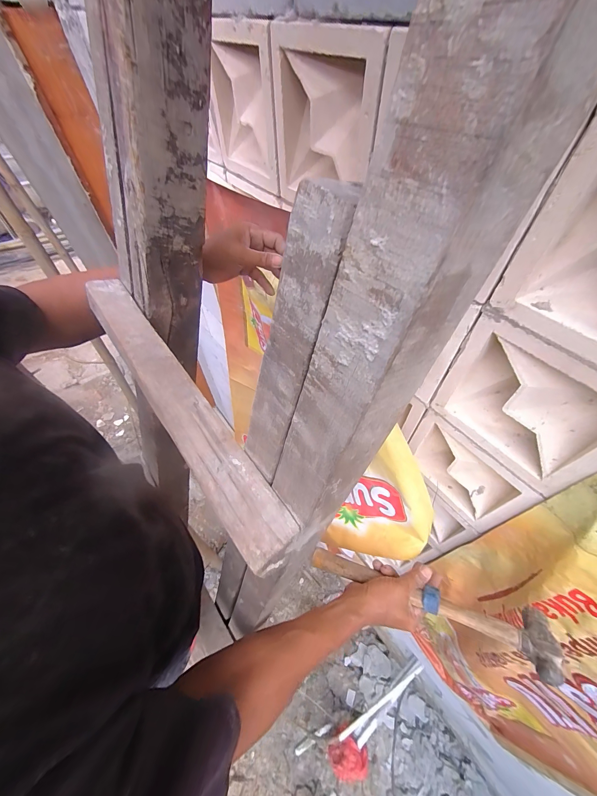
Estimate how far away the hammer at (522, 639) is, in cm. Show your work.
Edge pixels: (315, 549), (565, 676)
True span parallel to the image plane ≈ 41.6 cm
Span in the image = √((565 − 315)² + (676 − 549)²) = 280 px
Focal length ≈ 300 px
Depth = focal length × true span ÷ span in the image = 300 × 41.6 ÷ 280 = 44.6 cm
